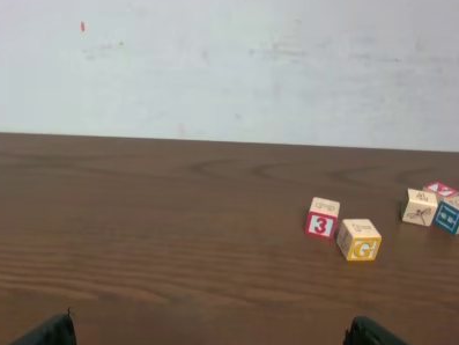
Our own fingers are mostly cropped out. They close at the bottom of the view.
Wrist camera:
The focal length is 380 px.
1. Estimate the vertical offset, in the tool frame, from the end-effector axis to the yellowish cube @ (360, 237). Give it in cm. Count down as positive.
12
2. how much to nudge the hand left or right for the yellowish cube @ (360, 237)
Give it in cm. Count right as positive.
14
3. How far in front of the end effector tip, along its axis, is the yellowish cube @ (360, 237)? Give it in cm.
24
